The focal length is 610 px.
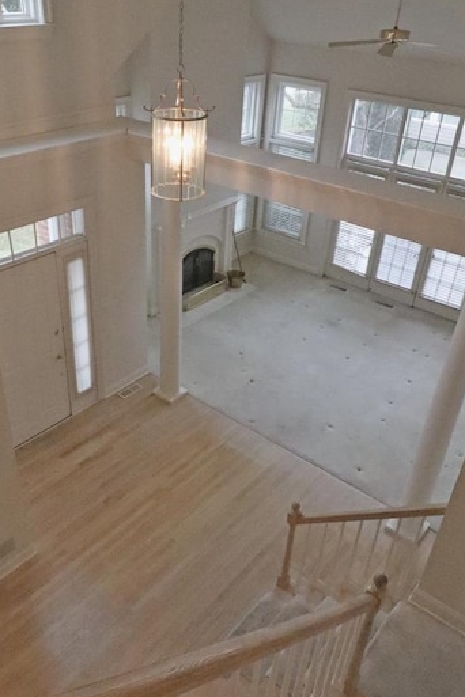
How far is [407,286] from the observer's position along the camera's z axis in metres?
9.40

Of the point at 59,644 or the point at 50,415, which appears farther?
the point at 50,415

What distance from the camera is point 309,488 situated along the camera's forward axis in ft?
18.8

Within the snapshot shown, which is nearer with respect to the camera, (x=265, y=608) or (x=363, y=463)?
(x=265, y=608)

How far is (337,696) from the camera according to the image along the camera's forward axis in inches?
124

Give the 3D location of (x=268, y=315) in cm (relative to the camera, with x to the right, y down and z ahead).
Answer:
(49, -47, 885)

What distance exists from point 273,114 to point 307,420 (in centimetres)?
519

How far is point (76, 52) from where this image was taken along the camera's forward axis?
212 inches

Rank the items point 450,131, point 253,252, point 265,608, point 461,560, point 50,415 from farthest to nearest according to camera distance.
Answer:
point 253,252 > point 450,131 > point 50,415 > point 265,608 > point 461,560

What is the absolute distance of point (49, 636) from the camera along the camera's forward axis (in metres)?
4.06

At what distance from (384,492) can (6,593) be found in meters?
3.47

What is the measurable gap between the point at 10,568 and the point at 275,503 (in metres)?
2.29

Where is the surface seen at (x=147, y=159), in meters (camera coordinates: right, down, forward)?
(-0.79, -1.73, 5.55)

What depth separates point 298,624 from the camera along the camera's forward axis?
78.6 inches

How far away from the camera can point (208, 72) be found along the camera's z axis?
24.8ft

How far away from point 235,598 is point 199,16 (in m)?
6.12

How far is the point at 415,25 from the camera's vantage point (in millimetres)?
7004

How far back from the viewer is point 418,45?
5091 millimetres

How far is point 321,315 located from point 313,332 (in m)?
0.54

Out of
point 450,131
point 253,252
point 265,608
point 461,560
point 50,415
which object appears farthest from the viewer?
point 253,252

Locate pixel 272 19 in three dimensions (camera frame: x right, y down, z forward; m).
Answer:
(0.52, -4.44, 8.29)

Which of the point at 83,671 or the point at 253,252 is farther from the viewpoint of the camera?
the point at 253,252

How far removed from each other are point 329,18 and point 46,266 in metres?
4.94
